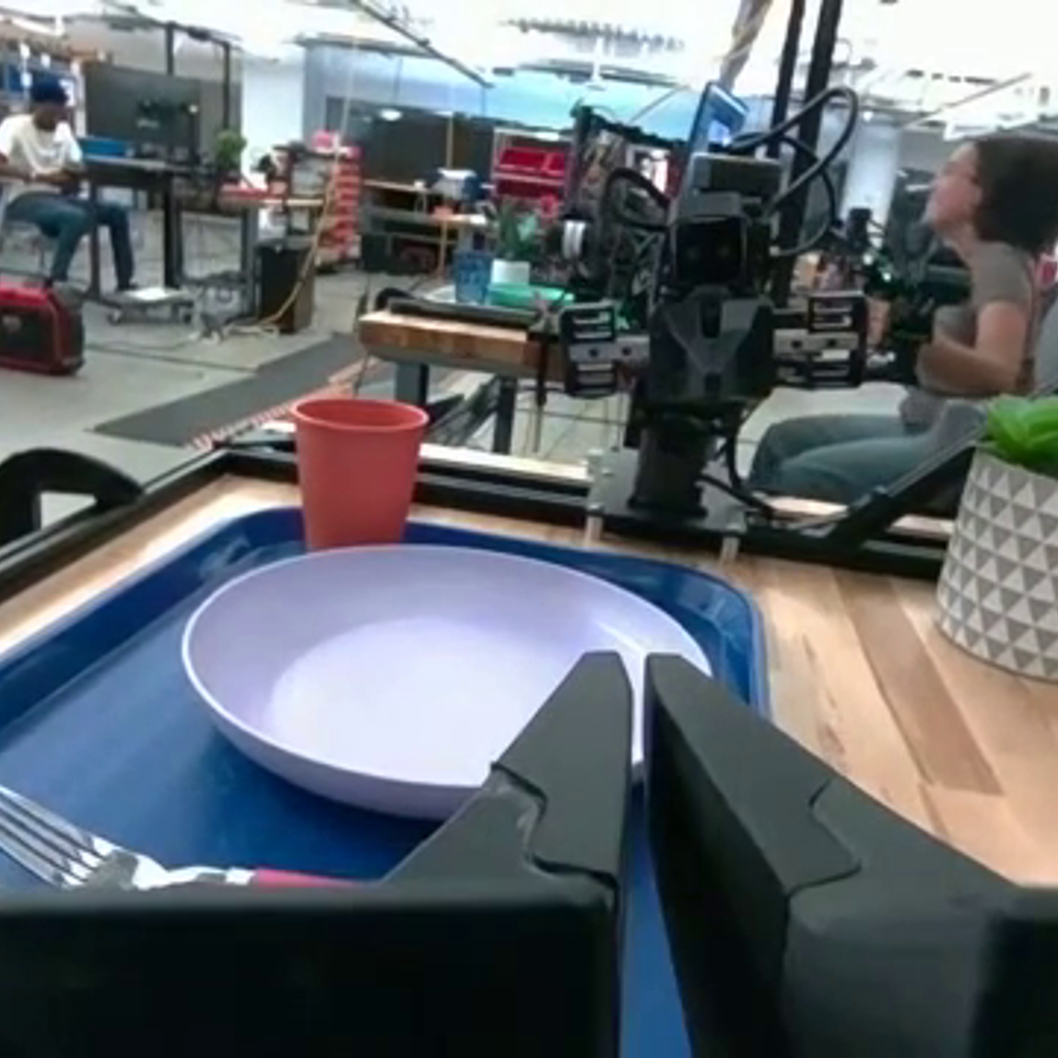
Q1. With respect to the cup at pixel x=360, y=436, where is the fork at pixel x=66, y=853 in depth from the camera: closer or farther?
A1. closer

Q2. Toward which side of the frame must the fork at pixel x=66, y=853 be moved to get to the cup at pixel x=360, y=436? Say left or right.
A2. right

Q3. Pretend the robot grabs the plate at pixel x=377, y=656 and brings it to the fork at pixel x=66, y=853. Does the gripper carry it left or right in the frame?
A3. left

